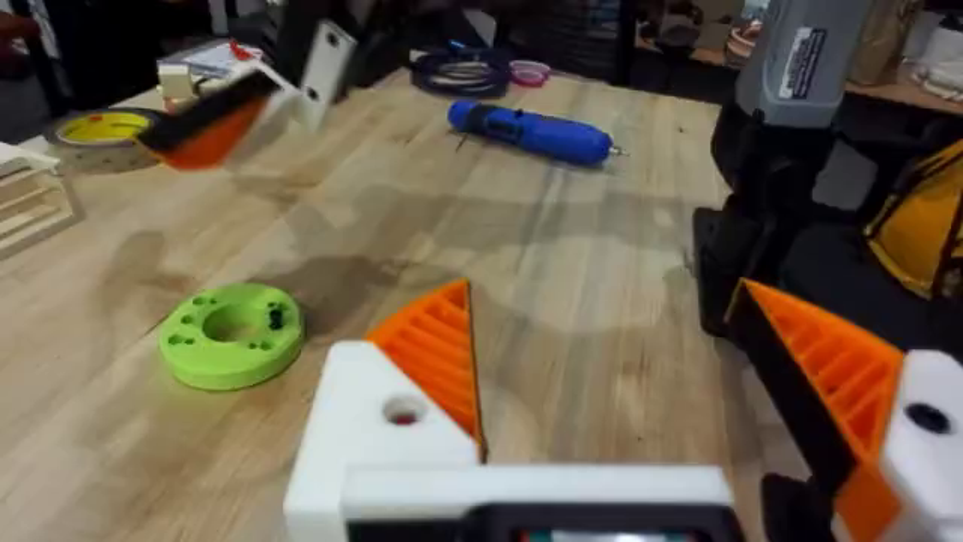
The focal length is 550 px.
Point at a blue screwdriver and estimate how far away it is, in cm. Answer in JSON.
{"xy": [574, 142], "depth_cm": 62.6}
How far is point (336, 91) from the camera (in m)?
0.32
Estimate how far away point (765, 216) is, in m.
0.41
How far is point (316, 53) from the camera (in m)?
0.30
